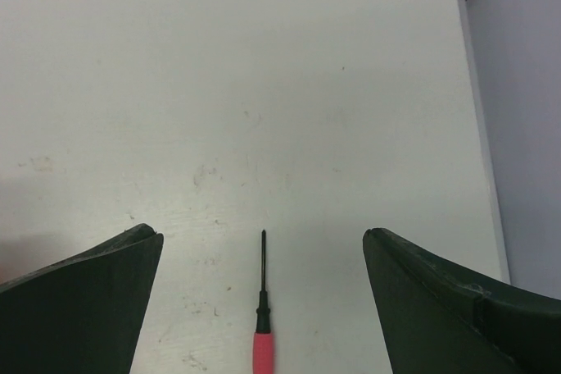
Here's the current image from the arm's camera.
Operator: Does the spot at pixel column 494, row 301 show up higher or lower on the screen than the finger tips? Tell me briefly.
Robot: The spot at pixel column 494, row 301 is lower in the photo.
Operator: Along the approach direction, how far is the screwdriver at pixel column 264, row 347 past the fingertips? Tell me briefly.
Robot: Still 2.5cm.
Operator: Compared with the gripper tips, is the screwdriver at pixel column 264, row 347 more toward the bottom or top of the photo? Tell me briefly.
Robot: The screwdriver at pixel column 264, row 347 is closer to the bottom edge than the gripper tips.
